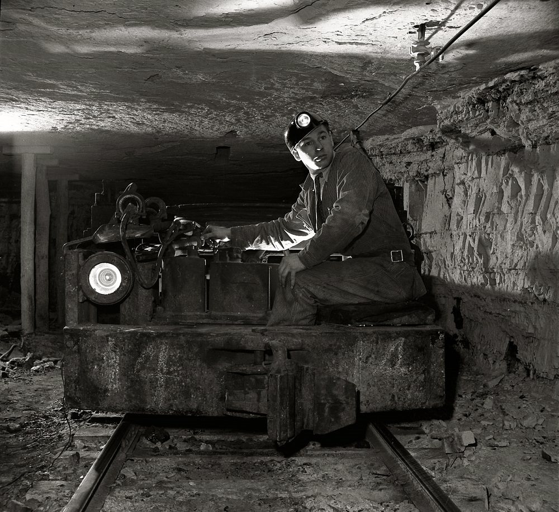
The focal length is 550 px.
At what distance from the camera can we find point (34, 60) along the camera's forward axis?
140 inches

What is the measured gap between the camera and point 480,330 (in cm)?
512

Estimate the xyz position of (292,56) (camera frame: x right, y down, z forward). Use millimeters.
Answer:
(78, -1242, 3434)

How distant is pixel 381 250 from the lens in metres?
3.01

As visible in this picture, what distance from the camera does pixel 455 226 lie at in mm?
5238

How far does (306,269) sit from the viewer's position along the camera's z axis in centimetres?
287

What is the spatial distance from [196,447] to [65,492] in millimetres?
897

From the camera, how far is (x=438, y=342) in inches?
107

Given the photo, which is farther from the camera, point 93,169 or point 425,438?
point 93,169

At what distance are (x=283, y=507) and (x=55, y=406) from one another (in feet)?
8.55

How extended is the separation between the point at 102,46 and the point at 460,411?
3.53m

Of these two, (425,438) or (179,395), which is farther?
(425,438)

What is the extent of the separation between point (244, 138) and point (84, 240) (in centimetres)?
308

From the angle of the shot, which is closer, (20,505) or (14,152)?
(20,505)

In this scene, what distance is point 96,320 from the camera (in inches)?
120

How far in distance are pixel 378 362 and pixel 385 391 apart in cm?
14

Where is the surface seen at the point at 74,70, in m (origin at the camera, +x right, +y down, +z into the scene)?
(-1.39, -1.26, 3.73)

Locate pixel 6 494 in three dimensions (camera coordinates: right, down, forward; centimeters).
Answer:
(-137, 119, 276)

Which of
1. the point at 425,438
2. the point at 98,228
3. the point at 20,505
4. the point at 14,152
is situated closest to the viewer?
the point at 20,505

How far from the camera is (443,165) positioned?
17.9 feet

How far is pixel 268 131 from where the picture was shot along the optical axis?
5441 mm

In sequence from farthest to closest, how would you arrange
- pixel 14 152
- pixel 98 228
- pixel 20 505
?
pixel 14 152 → pixel 98 228 → pixel 20 505

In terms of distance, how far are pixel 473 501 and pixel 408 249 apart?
1.30 metres
